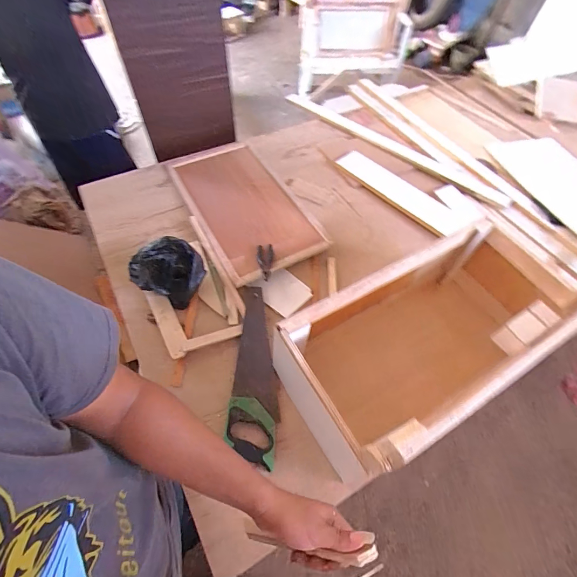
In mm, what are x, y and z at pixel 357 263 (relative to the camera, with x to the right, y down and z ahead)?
(213, -78, 1026)

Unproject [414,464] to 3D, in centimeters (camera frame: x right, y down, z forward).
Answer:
(50.8, 70.7, 133.0)

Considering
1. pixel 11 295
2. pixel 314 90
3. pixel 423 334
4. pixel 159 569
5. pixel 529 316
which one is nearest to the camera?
pixel 11 295

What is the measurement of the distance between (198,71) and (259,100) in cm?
91.7

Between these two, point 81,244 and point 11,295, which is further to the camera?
point 81,244

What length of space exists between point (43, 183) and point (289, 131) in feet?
4.38

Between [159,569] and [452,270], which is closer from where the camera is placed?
[159,569]

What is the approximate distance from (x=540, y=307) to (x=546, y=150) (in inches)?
38.52

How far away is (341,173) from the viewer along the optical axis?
117.7 cm

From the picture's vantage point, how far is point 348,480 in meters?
0.68

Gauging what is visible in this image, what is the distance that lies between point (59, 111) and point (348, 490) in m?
1.49

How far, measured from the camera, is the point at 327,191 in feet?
3.73

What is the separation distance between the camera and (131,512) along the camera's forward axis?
1.278ft

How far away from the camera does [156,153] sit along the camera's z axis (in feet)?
7.08

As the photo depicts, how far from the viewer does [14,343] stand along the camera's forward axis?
0.852 ft

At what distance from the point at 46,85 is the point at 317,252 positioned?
1.09 meters

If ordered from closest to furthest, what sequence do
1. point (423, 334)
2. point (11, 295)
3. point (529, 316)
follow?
point (11, 295) < point (529, 316) < point (423, 334)

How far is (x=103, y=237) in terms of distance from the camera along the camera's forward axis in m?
0.97

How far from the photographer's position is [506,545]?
1.21 metres

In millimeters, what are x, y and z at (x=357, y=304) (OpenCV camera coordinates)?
(171, 41, 822)

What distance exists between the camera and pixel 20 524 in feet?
0.77

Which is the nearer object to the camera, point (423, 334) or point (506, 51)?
point (423, 334)

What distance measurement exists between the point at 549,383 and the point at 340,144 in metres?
1.37
